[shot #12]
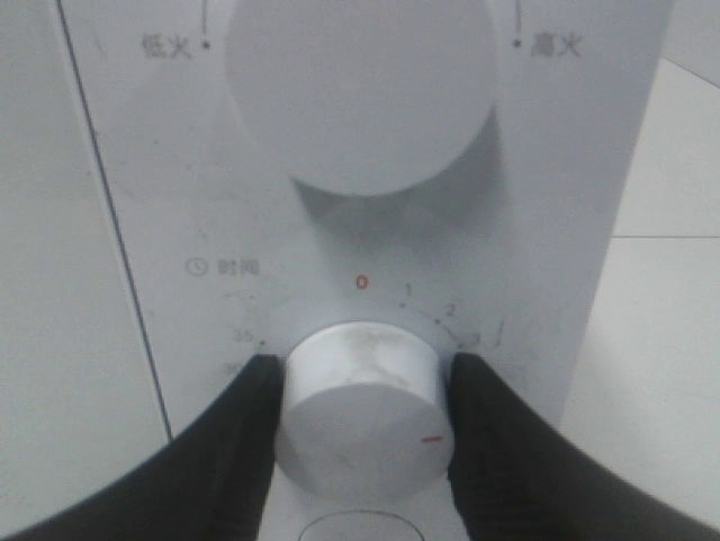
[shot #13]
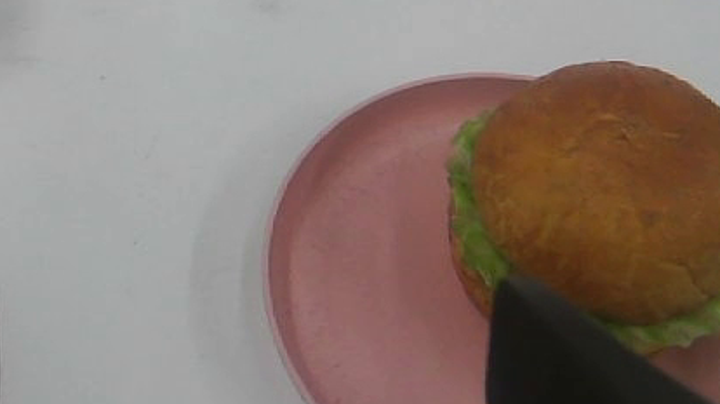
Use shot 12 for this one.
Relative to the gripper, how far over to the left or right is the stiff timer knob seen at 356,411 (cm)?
left 0.1cm
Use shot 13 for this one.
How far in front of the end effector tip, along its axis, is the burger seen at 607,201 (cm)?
around 17.2cm
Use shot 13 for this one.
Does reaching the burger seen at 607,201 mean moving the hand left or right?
right
